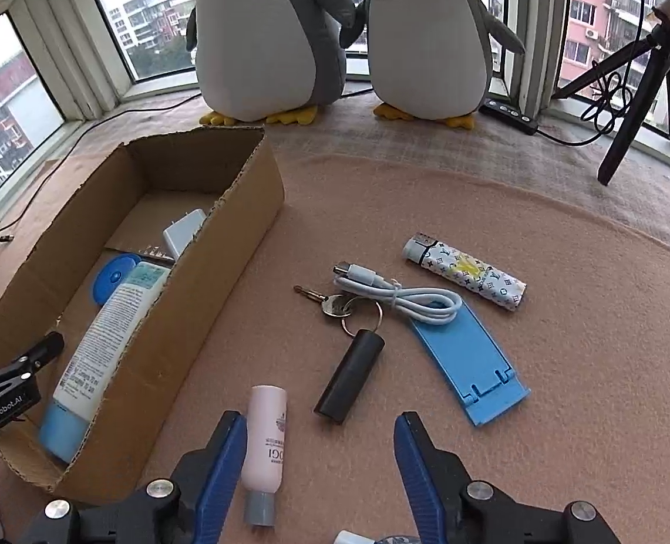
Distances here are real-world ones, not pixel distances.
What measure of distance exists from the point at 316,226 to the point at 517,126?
0.255m

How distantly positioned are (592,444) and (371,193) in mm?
233

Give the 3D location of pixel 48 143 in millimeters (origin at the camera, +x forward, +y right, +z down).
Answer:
(498, -530, -271)

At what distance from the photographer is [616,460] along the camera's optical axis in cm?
13.7

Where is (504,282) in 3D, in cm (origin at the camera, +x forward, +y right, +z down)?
(20.5, 10.3, 0.4)

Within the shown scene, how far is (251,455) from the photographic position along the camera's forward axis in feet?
0.503

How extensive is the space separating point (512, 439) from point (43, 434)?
0.883 feet

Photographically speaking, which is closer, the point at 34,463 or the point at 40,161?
the point at 34,463

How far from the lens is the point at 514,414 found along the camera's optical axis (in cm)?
16.6

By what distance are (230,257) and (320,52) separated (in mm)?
250

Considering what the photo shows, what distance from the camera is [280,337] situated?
0.695ft

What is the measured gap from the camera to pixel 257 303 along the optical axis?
0.753 ft

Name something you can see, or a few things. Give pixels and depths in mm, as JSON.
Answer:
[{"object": "box", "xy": [177, 294], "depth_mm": 173}, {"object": "tube", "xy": [106, 341], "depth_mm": 184}, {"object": "black cylinder", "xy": [350, 377], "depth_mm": 177}, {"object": "blue stand", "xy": [470, 365], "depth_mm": 182}, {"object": "patterned lighter", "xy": [464, 271], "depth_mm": 213}, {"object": "pink bottle", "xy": [266, 447], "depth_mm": 155}]

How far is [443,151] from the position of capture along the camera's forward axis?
31.3 cm

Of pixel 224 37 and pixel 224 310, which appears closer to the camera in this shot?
pixel 224 310

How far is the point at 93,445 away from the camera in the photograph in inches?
4.84

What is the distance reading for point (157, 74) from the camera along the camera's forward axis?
1.803 feet

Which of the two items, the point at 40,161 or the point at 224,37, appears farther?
the point at 40,161
